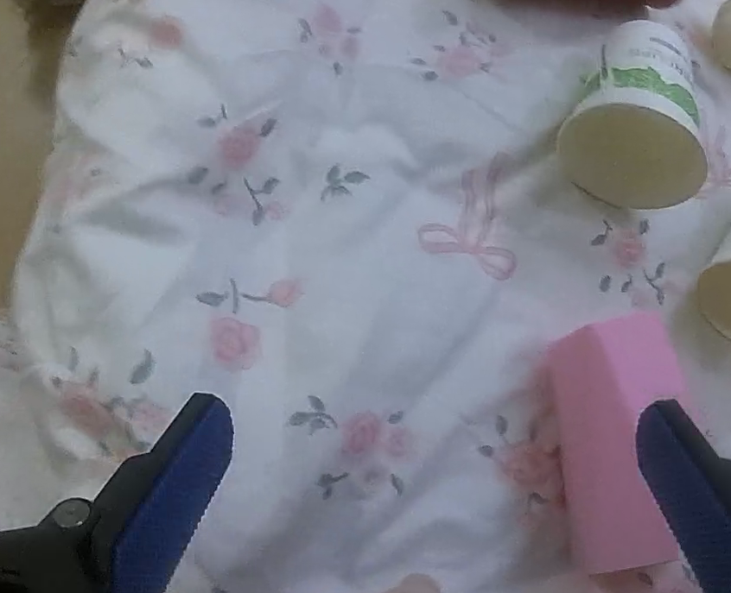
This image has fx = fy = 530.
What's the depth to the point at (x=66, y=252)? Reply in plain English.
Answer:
About 186 mm.
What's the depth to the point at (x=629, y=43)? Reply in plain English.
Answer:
About 211 mm.
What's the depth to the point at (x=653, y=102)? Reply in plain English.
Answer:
About 185 mm.
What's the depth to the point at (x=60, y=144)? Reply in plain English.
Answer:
About 219 mm.
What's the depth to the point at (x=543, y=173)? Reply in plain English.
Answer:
About 242 mm.
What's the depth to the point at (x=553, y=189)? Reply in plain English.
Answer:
About 241 mm.
